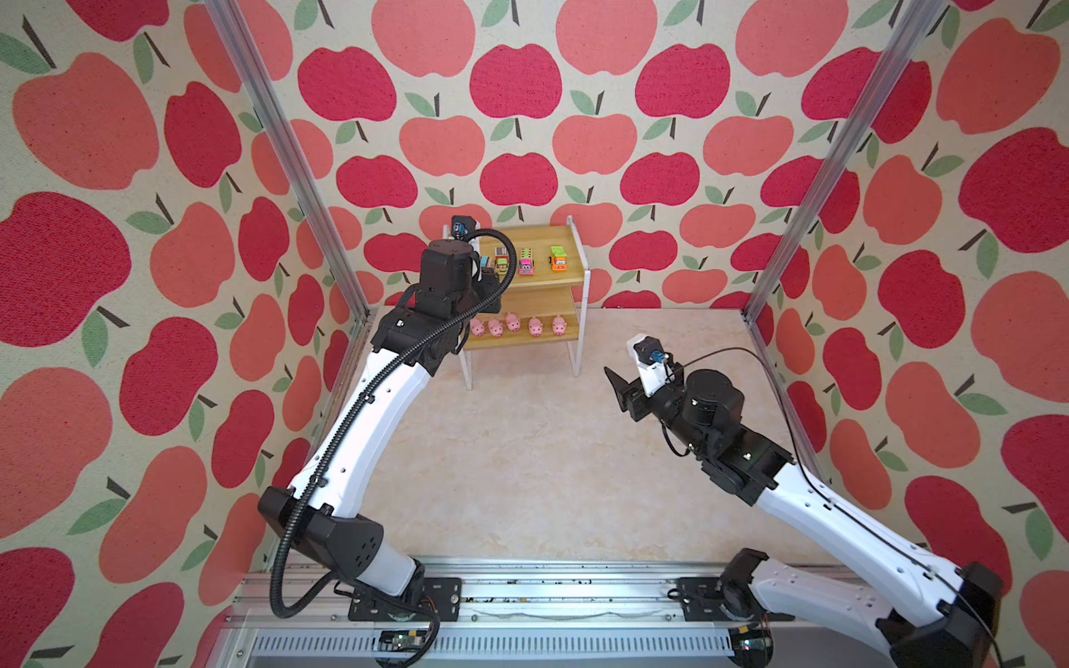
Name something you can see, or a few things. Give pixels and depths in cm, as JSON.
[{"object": "green orange toy truck", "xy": [558, 260], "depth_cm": 83.4}]
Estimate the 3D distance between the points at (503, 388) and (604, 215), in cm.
51.6
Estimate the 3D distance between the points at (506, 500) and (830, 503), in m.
0.59
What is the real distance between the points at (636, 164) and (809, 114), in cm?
35.6
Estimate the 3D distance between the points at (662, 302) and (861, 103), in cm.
62.4
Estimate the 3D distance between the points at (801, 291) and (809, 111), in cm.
41.4
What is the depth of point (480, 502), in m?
0.87
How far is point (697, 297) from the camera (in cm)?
124.5
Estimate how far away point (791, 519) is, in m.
0.49
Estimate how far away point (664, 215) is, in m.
1.04
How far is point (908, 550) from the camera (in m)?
0.43
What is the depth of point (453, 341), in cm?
51.7
